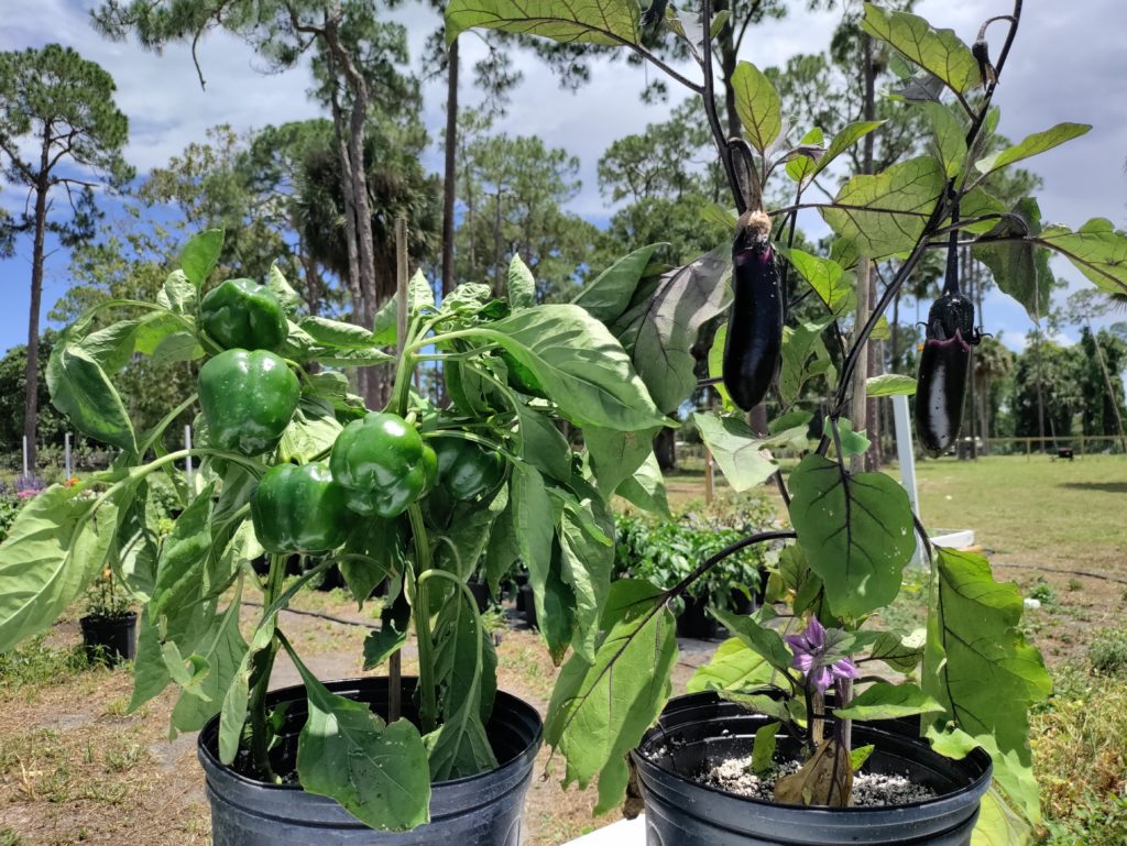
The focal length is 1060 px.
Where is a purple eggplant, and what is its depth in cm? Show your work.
Pixel: (754, 316)
Edge pixels: (750, 410), (756, 212)
Apparent size = sqrt((756 - 750)^2 + (410 - 212)^2) = 198 px
Physical size ≈ 14.7 cm
Distance = focal length * physical size / apparent size = 1060 * 14.7 / 198 = 78.7 cm
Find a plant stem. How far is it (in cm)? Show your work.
Pixel: (265, 677)
Edge pixels: (259, 773), (274, 556)
Apparent size = sqrt((274 - 259)^2 + (773 - 556)^2) = 218 px
Physical size ≈ 19.8 cm
Distance = focal length * physical size / apparent size = 1060 * 19.8 / 218 = 96.3 cm
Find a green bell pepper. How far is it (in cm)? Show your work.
Pixel: (247, 400)
Edge pixels: (245, 454), (249, 353)
Apparent size = sqrt((249 - 245)^2 + (454 - 353)^2) = 101 px
Physical size ≈ 7.8 cm
Distance = focal length * physical size / apparent size = 1060 * 7.8 / 101 = 81.9 cm
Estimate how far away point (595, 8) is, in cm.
84.3
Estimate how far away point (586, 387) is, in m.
0.774
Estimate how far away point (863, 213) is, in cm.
87.3
